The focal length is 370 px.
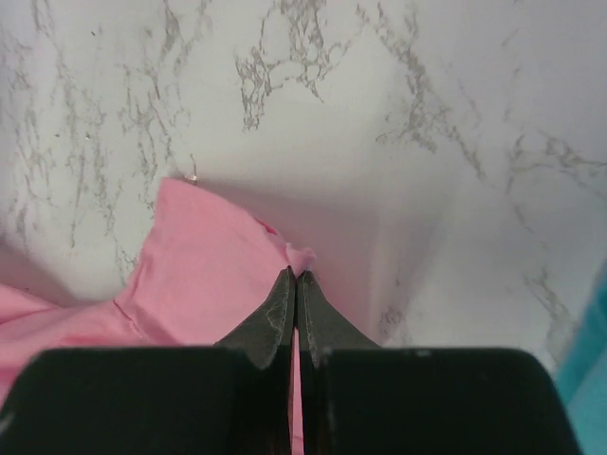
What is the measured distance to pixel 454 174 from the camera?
197 millimetres

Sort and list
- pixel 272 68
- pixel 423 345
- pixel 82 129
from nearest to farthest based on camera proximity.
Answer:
pixel 423 345 → pixel 272 68 → pixel 82 129

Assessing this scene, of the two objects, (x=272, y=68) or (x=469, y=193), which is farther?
(x=272, y=68)

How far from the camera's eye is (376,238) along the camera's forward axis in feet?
0.708

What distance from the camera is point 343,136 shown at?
218 millimetres

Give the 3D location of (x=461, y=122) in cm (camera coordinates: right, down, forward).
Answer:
(8.4, -5.5, 19.3)

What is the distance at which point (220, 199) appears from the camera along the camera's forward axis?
24.4 cm

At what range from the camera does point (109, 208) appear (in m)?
0.298

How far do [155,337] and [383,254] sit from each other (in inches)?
7.08

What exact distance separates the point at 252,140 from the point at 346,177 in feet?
0.224

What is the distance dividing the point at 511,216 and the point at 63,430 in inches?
8.01

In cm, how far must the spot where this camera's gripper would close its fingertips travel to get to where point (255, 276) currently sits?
9.3

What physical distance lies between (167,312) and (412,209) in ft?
0.617

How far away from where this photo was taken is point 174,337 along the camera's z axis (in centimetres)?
26.9

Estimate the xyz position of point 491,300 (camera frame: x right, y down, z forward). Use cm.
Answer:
(10.0, 3.8, 19.5)

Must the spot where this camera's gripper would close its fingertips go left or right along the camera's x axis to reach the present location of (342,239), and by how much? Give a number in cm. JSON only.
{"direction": "right", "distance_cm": 2.7}

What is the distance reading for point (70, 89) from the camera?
30.5 centimetres

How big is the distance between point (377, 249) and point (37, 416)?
0.197 metres

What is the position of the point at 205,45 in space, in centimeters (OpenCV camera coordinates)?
(-6.6, -12.5, 25.0)

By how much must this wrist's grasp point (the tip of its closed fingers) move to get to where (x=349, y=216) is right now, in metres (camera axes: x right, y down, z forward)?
(0.030, -0.028, 0.072)

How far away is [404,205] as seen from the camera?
0.682ft

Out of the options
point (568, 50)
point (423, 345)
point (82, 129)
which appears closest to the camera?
point (568, 50)

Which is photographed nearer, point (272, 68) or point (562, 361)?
point (562, 361)

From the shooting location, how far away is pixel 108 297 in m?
0.307

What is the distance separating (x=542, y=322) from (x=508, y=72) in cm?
12.7

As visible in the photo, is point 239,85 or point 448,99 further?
point 239,85

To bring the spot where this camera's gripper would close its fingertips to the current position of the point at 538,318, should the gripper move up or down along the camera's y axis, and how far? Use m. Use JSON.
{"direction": "down", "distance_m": 0.025}
